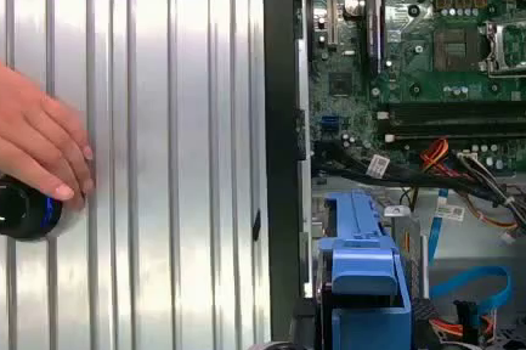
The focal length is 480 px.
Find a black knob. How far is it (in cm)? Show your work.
Position in the image: (20, 209)
Edge pixels: (9, 237), (33, 188)
Apparent size = √((33 − 9)² + (237 − 188)²) = 55 px
Physical size ≈ 4.7 cm
Depth = focal length × physical size / apparent size = 480 × 4.7 / 55 = 41.0 cm
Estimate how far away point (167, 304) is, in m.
0.465
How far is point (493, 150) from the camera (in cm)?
44.5
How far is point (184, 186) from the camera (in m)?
0.467
